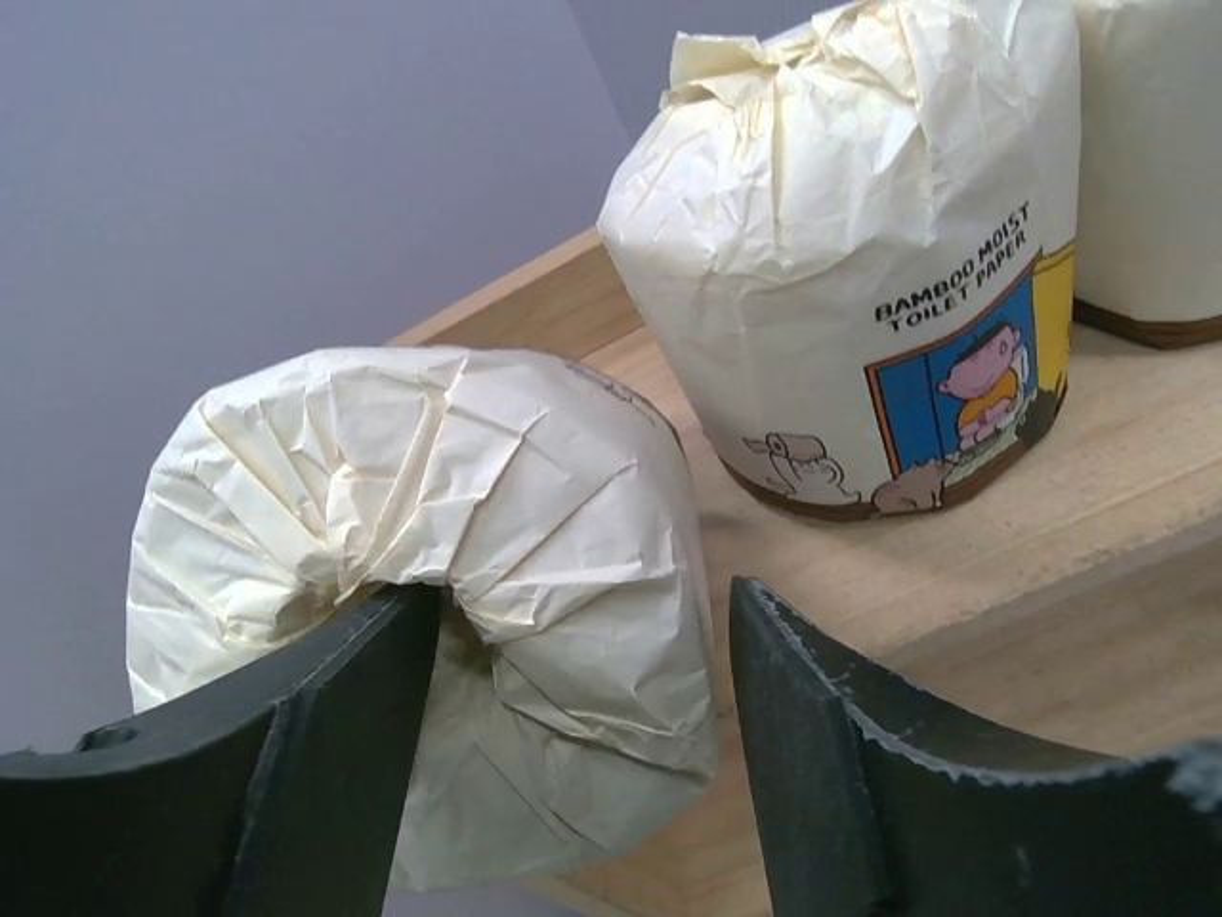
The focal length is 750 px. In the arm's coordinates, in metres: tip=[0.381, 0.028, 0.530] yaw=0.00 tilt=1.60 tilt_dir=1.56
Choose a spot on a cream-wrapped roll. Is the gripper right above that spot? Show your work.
Cream-wrapped roll: pixel (837, 220)
Spot straight below the gripper: (582, 587)
Offset right in the picture ~ 0.068 m
Offset up in the picture ~ 0.055 m
Picture right, in the arm's axes = (cos(yaw), sin(yaw)) = (cos(0.00), sin(0.00)) = (1.000, 0.000)
Picture up, in the arm's axes = (-sin(yaw), cos(yaw)) = (0.000, 1.000)
Move = offset right * picture right + offset up * picture up = 0.068 * (1.000, 0.000) + 0.055 * (0.000, 1.000) = (0.068, 0.055) m
Goal = tip + move = (0.381, 0.028) + (0.068, 0.055) = (0.449, 0.083) m
Length of the move = sqrt(0.068**2 + 0.055**2) = 0.087 m
Lined up (within 0.02 m)? 0.087 >= 0.02, so no
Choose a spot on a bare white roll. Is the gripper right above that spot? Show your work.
Bare white roll: pixel (1152, 62)
Spot straight below the gripper: (582, 587)
Offset right in the picture ~ 0.144 m
Offset up in the picture ~ 0.093 m
Picture right, in the arm's axes = (cos(yaw), sin(yaw)) = (cos(0.00), sin(0.00)) = (1.000, 0.000)
Picture up, in the arm's axes = (-sin(yaw), cos(yaw)) = (0.000, 1.000)
Move = offset right * picture right + offset up * picture up = 0.144 * (1.000, 0.000) + 0.093 * (0.000, 1.000) = (0.144, 0.093) m
Goal = tip + move = (0.381, 0.028) + (0.144, 0.093) = (0.525, 0.121) m
Length of the move = sqrt(0.144**2 + 0.093**2) = 0.171 m
Lined up (within 0.02 m)? 0.171 >= 0.02, so no
